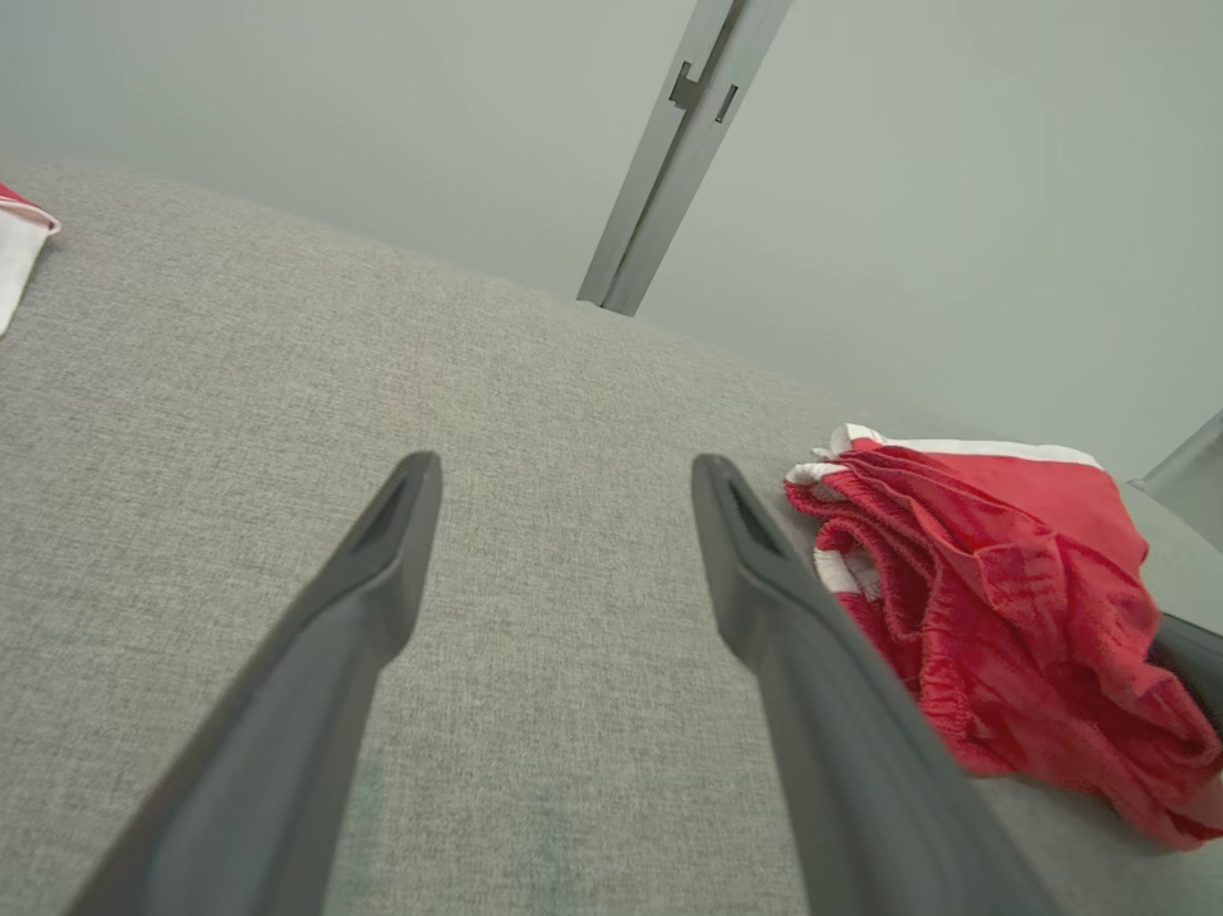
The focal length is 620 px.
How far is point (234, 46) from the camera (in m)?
0.534
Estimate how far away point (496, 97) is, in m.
0.579
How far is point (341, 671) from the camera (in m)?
0.069
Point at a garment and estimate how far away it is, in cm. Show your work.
Position in the image: (982, 551)
Endpoints: (900, 441), (1202, 842)
Size in the image = sqrt((1202 - 900)^2 + (842 - 441)^2) = 502 px
Physical size: about 16.6 cm
Depth = focal length * physical size / size in the image = 620 * 16.6 / 502 = 20.5 cm
